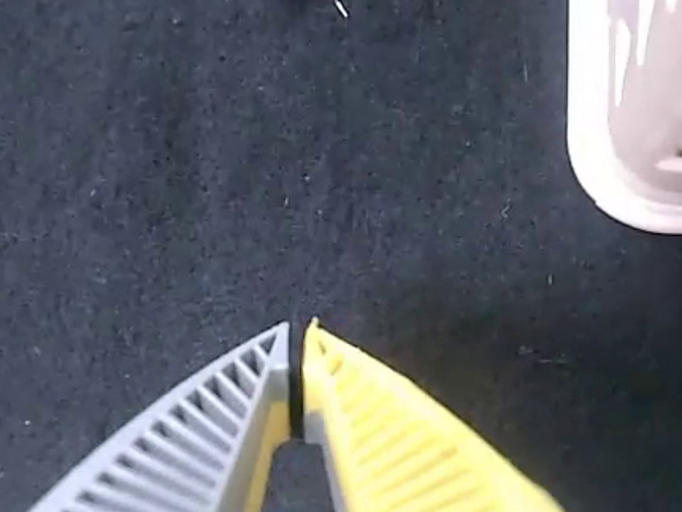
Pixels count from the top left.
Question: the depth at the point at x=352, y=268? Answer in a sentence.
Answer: From the lens, the point at x=352, y=268 is about 15.0 cm away.

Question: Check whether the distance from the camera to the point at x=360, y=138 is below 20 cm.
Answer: Yes.

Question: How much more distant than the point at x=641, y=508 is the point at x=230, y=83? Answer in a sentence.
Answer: The point at x=230, y=83 is more remote from the camera than the point at x=641, y=508 by 2.6 cm.

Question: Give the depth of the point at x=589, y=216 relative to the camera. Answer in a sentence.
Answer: In camera coordinates, the point at x=589, y=216 has a depth of 14.5 cm.

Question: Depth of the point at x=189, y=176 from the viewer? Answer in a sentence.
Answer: In camera coordinates, the point at x=189, y=176 has a depth of 15.8 cm.

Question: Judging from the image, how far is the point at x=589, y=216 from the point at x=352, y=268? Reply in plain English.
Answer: Straight-line distance, the point at x=589, y=216 to the point at x=352, y=268: 4.9 cm.

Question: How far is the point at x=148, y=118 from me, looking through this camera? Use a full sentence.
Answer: The distance between the camera and the point at x=148, y=118 comes out to 16.2 cm.

